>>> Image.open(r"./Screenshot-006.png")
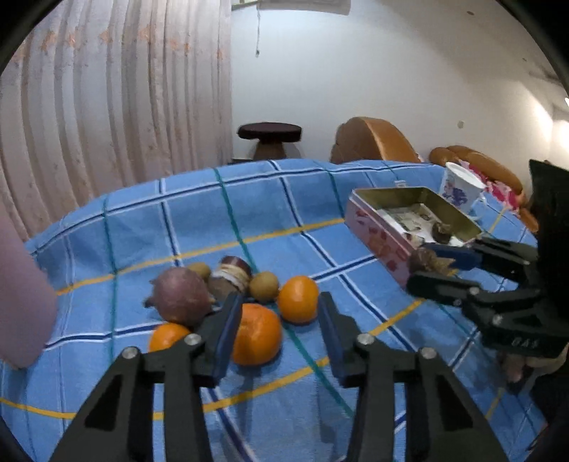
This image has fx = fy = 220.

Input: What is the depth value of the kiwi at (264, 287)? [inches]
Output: 7.2 in
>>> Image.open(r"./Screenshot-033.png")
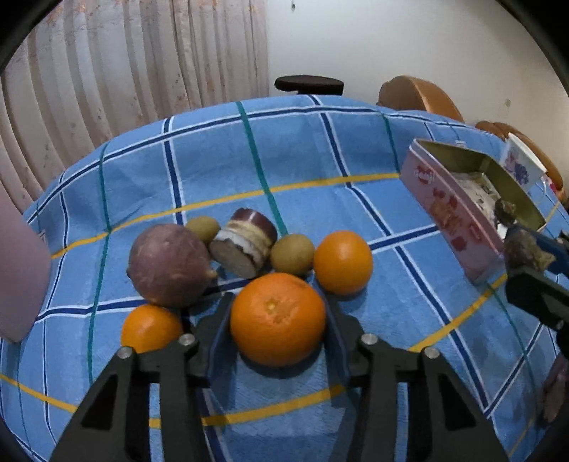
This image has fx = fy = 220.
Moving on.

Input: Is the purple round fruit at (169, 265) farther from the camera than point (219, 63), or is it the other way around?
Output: point (219, 63)
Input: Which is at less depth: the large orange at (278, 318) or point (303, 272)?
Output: the large orange at (278, 318)
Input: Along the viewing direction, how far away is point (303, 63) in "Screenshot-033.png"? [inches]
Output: 66.4 in
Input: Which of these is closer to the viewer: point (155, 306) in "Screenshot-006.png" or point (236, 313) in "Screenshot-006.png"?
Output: point (236, 313) in "Screenshot-006.png"
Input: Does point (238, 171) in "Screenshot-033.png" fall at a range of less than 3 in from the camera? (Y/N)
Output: N
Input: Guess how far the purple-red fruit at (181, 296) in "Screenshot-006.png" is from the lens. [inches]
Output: 5.6 in
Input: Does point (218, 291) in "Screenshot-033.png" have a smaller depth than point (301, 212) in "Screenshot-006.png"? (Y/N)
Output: Y
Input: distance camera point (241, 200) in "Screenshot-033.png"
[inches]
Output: 7.0 in
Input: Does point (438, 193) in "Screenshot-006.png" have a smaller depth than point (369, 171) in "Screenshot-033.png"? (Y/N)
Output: N
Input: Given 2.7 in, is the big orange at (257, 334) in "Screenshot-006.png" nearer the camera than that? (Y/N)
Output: N
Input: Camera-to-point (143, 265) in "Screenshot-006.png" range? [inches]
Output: 8.1 in
